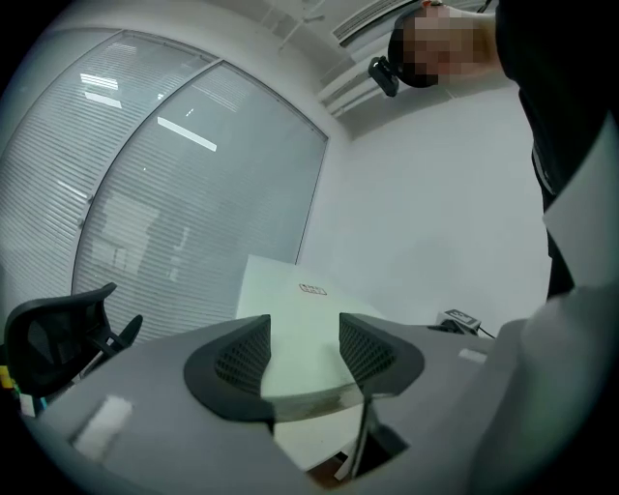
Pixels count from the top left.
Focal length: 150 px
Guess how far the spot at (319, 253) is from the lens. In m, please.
0.988m
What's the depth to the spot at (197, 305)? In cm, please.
51.7cm
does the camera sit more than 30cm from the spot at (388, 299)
yes
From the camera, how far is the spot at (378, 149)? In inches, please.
40.0in
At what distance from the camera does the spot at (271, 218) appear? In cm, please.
77.1cm
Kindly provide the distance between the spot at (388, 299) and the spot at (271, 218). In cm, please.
75.7cm
